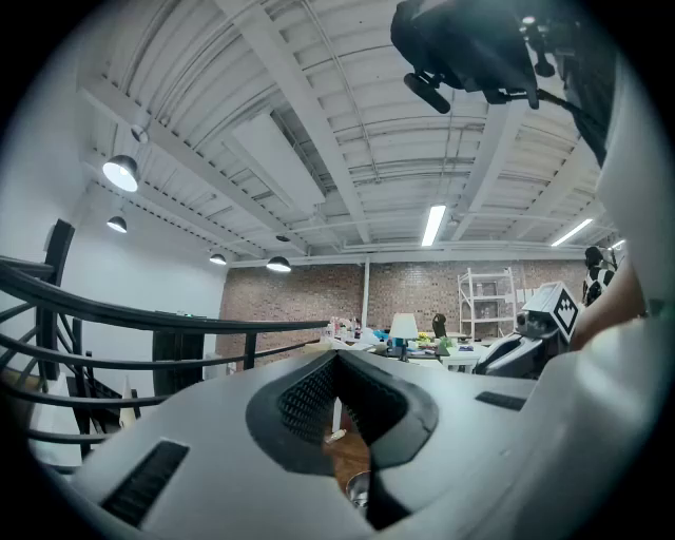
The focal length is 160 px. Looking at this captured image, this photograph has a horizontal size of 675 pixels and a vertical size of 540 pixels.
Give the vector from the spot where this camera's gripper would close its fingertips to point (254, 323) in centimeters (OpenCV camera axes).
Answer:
(-54.8, 30.4, 83.4)

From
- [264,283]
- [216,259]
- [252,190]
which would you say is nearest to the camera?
[252,190]

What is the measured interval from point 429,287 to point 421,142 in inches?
130.60

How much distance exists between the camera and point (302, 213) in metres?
3.262

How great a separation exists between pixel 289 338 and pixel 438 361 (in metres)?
3.891

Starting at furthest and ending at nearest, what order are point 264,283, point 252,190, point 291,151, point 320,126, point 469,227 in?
point 264,283
point 469,227
point 252,190
point 291,151
point 320,126

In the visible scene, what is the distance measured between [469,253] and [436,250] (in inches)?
40.28

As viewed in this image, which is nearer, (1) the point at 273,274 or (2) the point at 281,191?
(2) the point at 281,191

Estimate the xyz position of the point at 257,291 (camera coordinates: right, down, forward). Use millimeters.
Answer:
(-2628, 764, 4924)

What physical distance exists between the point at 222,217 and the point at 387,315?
4.736 m

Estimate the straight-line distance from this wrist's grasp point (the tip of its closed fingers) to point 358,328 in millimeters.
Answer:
1616

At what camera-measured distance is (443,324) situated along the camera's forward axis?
8.248 feet

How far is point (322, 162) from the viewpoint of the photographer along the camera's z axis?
2.051 m

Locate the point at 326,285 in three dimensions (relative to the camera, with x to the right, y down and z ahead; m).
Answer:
(-0.312, 0.471, 4.441)

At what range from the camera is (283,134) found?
1242mm

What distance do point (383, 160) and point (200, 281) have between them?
5940 millimetres

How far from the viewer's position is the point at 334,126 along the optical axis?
1.492 meters

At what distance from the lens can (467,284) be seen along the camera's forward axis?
347.3 centimetres

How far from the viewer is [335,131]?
1565 millimetres

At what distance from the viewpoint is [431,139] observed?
4.949 feet

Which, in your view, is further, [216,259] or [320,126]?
[216,259]

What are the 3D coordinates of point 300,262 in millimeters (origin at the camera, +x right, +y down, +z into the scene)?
(-1172, -202, 4909)

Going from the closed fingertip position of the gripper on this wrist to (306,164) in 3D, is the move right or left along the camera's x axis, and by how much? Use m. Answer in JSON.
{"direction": "left", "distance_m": 0.392}

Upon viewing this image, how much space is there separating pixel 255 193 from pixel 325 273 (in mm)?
2773

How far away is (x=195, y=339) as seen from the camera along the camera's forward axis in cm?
389.9

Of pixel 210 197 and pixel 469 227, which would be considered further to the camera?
pixel 469 227

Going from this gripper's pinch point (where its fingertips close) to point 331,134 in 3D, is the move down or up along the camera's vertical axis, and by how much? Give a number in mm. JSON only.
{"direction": "up", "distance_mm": 1515}
